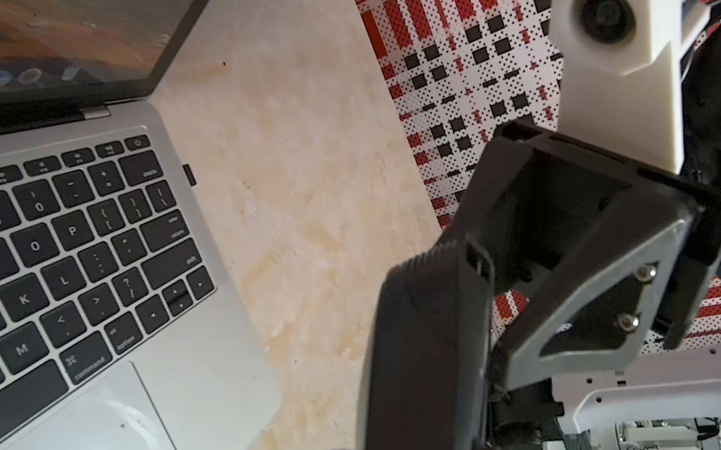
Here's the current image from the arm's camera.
Prompt: Would you say the point at (211, 383) lies more than 0.2 m from where the camera is? Answer yes or no.
Response: yes

Prompt: Guess how far the wireless mouse receiver located at (190, 174) is from the lens. In metres, please. Roughly is fine.
Response: 0.33 m

Prompt: Give the 3D distance separating the point at (113, 162) and the wireless mouse receiver located at (190, 174). In metres, please. Roughly is fine.
Response: 0.05 m

